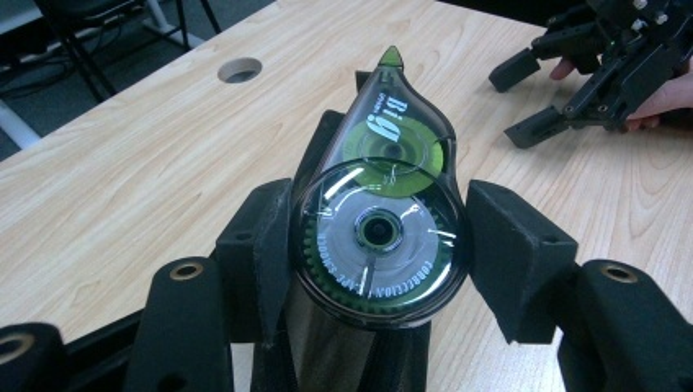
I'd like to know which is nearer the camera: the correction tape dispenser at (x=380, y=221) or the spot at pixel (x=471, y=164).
correction tape dispenser at (x=380, y=221)
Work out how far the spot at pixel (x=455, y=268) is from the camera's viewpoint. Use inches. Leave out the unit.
3.6
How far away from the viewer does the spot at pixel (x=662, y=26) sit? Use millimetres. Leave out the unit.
224
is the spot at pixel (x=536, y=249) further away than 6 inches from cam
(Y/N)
N.
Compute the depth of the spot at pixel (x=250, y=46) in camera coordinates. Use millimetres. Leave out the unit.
422
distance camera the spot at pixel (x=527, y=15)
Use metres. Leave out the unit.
0.457
